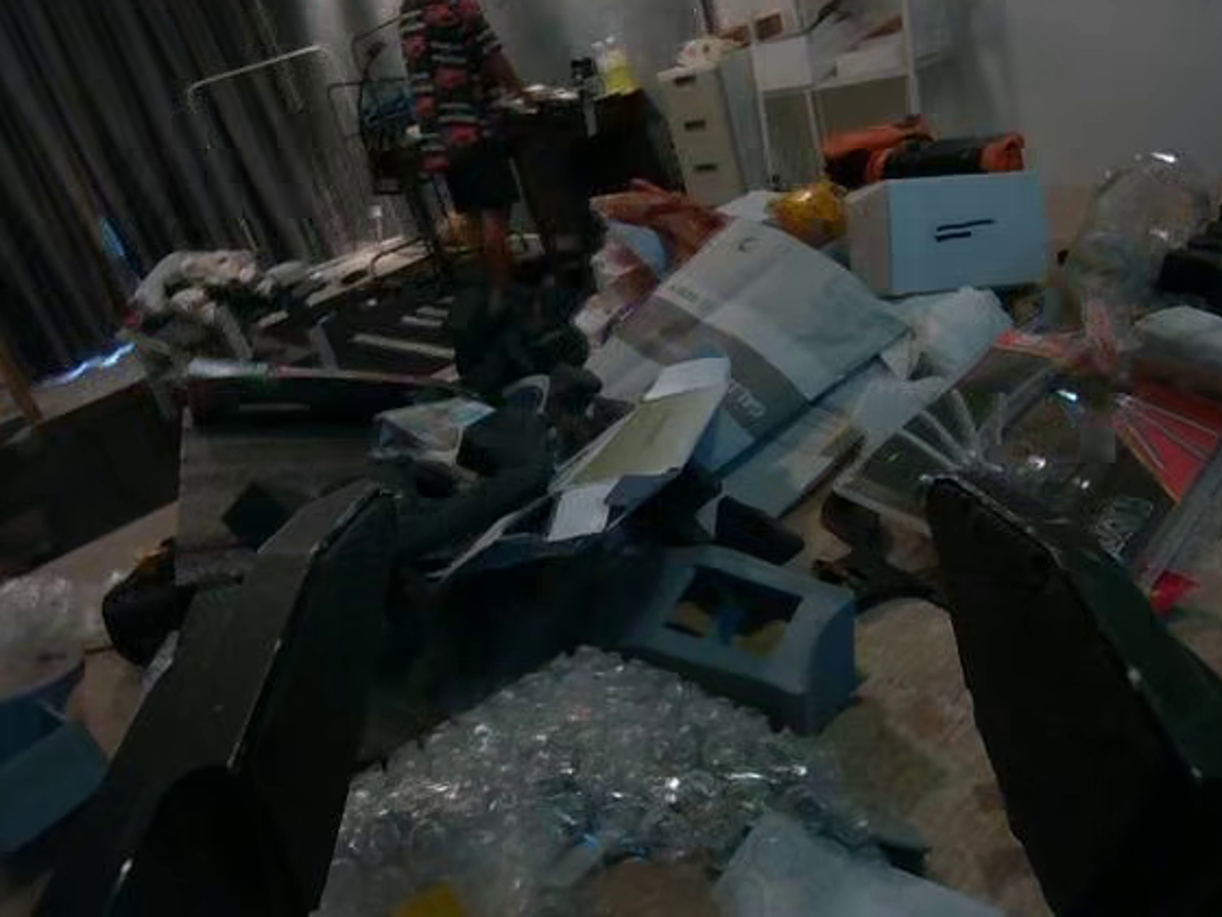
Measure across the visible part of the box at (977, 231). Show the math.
Actual span ≈ 11.8 cm
Edge pixels: (849, 241), (1047, 226)
Span in the image = √((1047 − 849)² + (241 − 226)²) = 199 px
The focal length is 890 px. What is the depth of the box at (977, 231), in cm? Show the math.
Distance = focal length × actual span ÷ span in the image = 890 × 11.8 ÷ 199 = 52.8 cm
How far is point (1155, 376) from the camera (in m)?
0.380
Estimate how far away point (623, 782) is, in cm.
23.2
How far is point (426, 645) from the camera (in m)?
0.291
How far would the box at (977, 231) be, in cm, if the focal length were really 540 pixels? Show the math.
Distance = focal length × actual span ÷ span in the image = 540 × 11.8 ÷ 199 = 32.0 cm
